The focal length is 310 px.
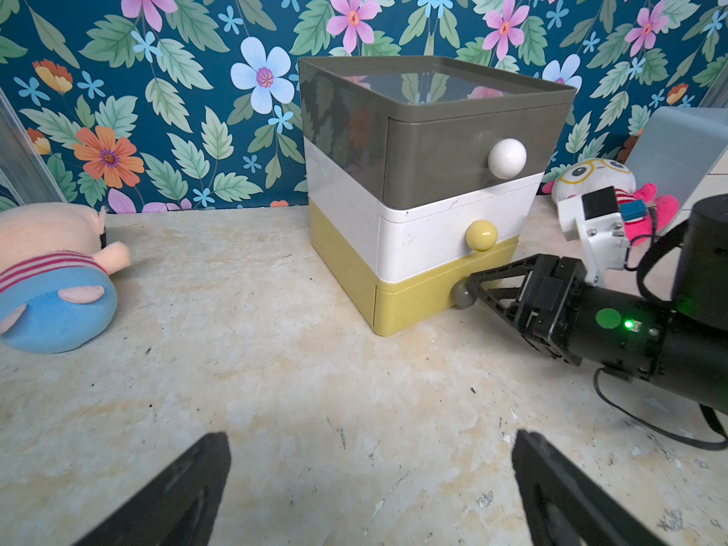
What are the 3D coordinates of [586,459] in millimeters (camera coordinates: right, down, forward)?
(186, 146, 245)

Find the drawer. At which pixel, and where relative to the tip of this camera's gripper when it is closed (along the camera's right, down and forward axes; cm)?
(427,188), offset (4.5, -11.1, 13.8)

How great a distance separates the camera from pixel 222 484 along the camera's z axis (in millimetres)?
94

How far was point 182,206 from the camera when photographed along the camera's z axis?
54.7 cm

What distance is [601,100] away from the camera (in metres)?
0.550

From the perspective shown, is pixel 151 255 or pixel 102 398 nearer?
pixel 102 398

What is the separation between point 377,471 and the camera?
237 millimetres

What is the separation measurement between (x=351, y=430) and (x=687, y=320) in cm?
24.7

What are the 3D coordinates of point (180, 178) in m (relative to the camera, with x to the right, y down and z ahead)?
(-0.303, -0.147, 0.522)

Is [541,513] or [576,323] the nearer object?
[541,513]

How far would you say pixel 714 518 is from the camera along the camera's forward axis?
0.216 metres

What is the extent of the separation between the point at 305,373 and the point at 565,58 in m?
0.625

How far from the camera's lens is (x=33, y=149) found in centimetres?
46.4

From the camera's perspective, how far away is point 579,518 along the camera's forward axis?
0.059 metres

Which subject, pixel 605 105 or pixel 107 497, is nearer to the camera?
pixel 107 497

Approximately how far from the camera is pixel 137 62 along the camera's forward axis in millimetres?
428

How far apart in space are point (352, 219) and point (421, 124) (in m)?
0.124

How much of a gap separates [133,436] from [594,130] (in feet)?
2.667
